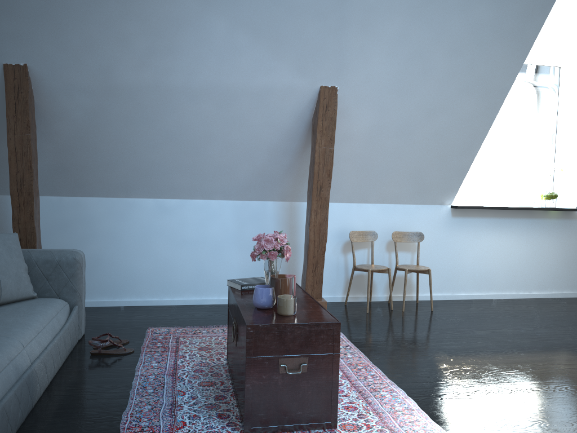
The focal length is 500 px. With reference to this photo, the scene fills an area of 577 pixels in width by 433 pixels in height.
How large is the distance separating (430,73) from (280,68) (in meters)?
1.18

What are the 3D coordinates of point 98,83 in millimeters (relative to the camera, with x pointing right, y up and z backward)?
(-1357, 950, -3576)

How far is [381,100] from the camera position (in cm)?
400

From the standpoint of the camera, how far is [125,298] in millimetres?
4403

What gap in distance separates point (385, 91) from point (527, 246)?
97.6 inches

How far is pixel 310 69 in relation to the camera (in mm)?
3723

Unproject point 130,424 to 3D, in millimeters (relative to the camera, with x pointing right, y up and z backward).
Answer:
(-702, -925, -2221)

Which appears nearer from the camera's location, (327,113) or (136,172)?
(327,113)

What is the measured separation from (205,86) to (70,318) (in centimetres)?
187

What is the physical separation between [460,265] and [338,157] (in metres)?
1.79

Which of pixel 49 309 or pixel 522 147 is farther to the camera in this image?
pixel 522 147

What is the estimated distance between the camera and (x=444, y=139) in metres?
4.37

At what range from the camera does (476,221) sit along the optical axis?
5050 mm

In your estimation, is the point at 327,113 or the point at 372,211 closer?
the point at 327,113

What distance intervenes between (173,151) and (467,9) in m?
2.46

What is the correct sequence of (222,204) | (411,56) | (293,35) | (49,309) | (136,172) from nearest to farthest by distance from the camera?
(49,309) → (293,35) → (411,56) → (136,172) → (222,204)

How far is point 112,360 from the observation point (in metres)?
3.05

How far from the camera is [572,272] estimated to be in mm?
5316

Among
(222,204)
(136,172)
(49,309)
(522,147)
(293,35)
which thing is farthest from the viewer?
(522,147)

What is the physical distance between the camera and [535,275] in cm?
523

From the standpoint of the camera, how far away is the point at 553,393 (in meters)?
2.74

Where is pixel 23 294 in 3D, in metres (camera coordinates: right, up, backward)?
(-1.61, -0.48, -3.05)

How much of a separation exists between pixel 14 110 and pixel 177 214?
1525mm
